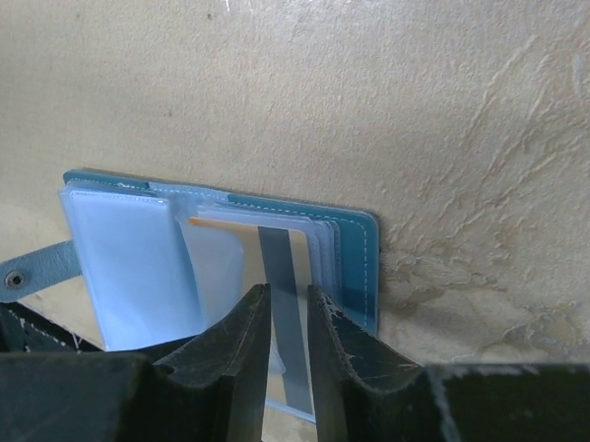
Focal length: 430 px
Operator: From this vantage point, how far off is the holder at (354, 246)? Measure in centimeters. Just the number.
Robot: 14.3
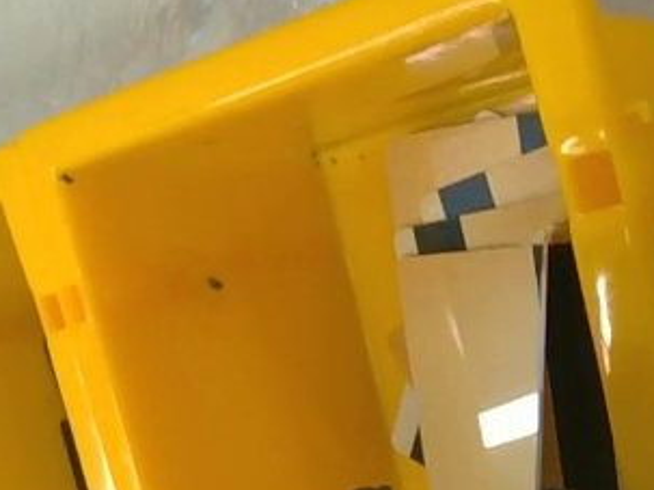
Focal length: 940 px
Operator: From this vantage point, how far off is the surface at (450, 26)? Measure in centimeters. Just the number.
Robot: 13.1
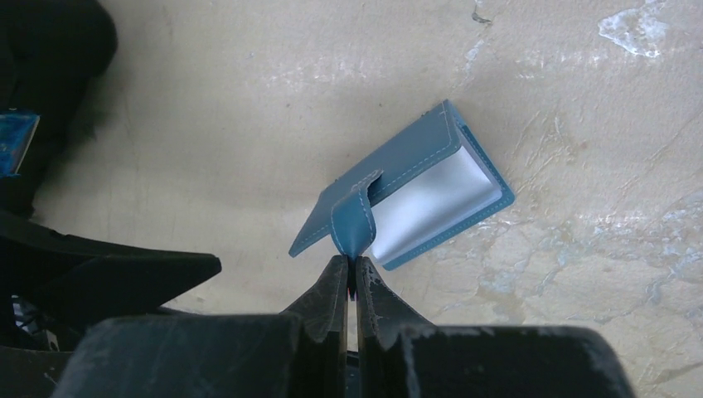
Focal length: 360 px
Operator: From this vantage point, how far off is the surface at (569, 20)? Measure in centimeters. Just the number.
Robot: 19.2
